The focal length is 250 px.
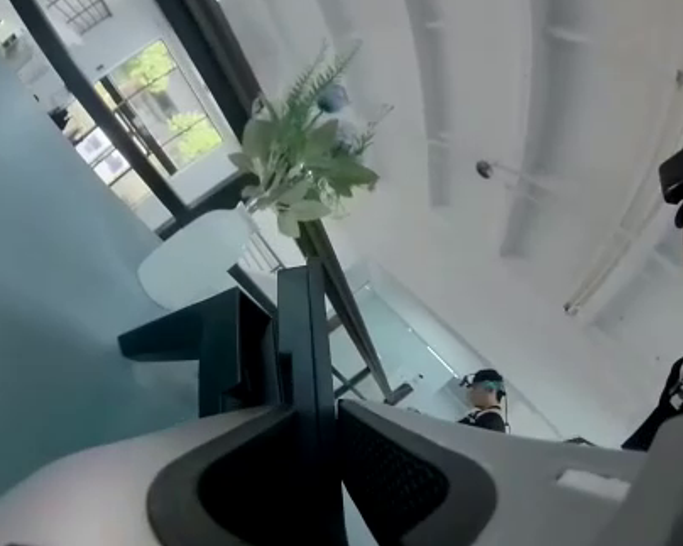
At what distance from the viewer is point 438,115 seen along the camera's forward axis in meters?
3.048

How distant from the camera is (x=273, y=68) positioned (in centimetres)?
437.9

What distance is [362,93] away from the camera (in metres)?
3.699

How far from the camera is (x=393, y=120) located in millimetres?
3679

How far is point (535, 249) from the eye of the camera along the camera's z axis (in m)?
2.935

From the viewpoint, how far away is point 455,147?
124.93 inches

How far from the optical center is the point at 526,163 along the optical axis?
235.0 centimetres
